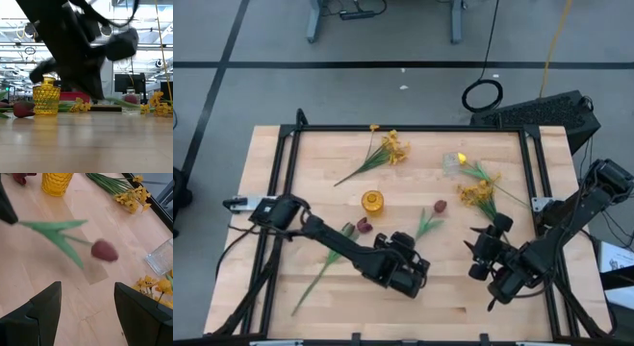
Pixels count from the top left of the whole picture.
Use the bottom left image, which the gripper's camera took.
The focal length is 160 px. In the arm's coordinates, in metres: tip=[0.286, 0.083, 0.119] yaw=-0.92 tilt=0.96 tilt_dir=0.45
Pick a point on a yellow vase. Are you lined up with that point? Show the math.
Yellow vase: pixel (56, 182)
Where the gripper would land, going straight down: (55, 323)
Gap right in the picture ~ -0.022 m
Gap up in the picture ~ 0.283 m
Picture right, in the arm's axes = (cos(yaw), sin(yaw)) = (cos(-0.92), sin(-0.92)) = (0.606, -0.796)
Picture up, in the arm's axes = (-sin(yaw), cos(yaw)) = (0.796, 0.606)
Move = gap right * picture right + gap up * picture up = -0.022 * (0.606, -0.796) + 0.283 * (0.796, 0.606) = (0.212, 0.189) m
Target = tip + move = (0.286, 0.083) + (0.212, 0.189) = (0.498, 0.272) m
Distance to move = sqrt(0.212**2 + 0.189**2) = 0.284 m
Lined up (within 0.02 m)? 0.284 >= 0.02, so no
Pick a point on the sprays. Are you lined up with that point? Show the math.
Sprays: pixel (130, 194)
Where the gripper would land, going straight down: (55, 323)
Gap right in the picture ~ 0.188 m
Gap up in the picture ~ 0.344 m
Picture right, in the arm's axes = (cos(yaw), sin(yaw)) = (cos(-0.92), sin(-0.92)) = (0.606, -0.796)
Picture up, in the arm's axes = (-sin(yaw), cos(yaw)) = (0.796, 0.606)
Move = gap right * picture right + gap up * picture up = 0.188 * (0.606, -0.796) + 0.344 * (0.796, 0.606) = (0.388, 0.059) m
Target = tip + move = (0.286, 0.083) + (0.388, 0.059) = (0.674, 0.142) m
Distance to move = sqrt(0.388**2 + 0.059**2) = 0.392 m
Lined up (within 0.02 m)? 0.392 >= 0.02, so no
